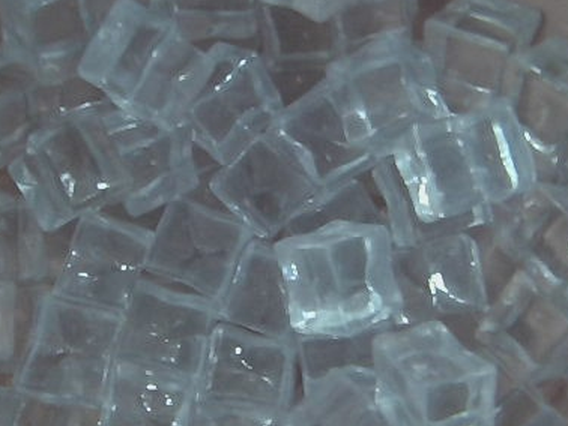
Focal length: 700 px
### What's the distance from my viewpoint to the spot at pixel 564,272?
18.5 centimeters

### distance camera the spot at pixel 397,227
19.1 centimeters

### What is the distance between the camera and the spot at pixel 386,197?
19.1 centimeters

